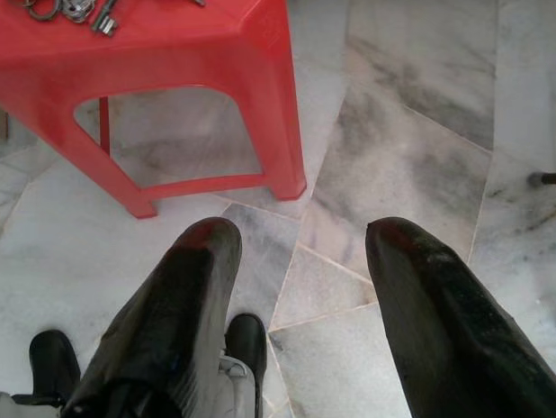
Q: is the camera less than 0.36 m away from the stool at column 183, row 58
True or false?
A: True.
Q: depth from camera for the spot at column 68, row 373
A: Around 0.627 m.
